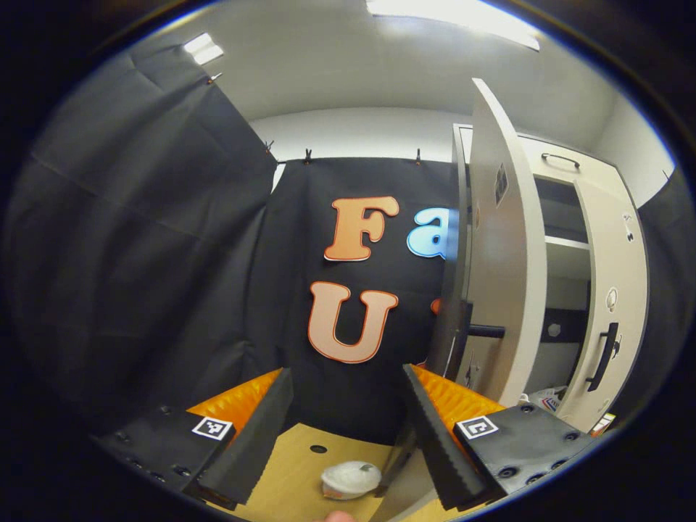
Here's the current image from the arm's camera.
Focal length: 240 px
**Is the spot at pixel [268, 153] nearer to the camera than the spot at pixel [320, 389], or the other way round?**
the spot at pixel [320, 389]

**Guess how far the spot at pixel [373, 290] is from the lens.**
85.5 centimeters

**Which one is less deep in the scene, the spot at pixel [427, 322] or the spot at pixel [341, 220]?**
the spot at pixel [427, 322]

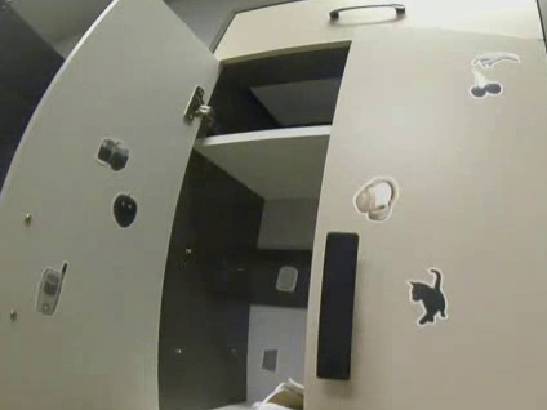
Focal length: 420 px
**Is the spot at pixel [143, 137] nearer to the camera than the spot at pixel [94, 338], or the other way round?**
the spot at pixel [94, 338]

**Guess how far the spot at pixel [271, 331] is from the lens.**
76.0 centimeters

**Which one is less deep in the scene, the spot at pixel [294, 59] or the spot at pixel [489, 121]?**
the spot at pixel [489, 121]

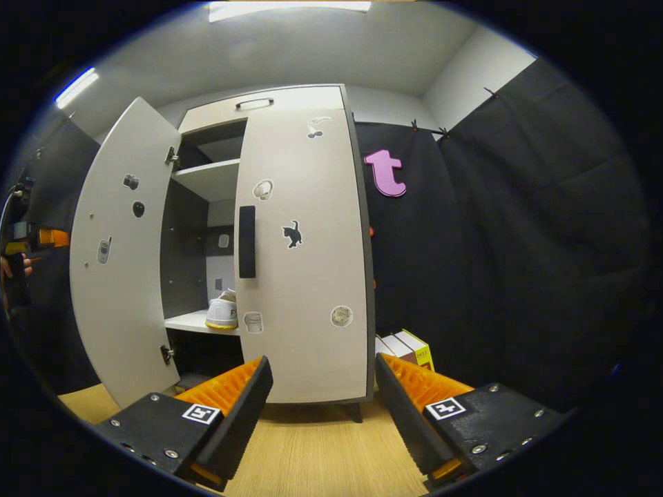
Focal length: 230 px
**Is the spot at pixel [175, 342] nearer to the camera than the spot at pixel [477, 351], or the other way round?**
the spot at pixel [175, 342]

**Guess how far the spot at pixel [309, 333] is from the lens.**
39.8 centimeters

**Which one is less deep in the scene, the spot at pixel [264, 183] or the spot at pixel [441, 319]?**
the spot at pixel [264, 183]

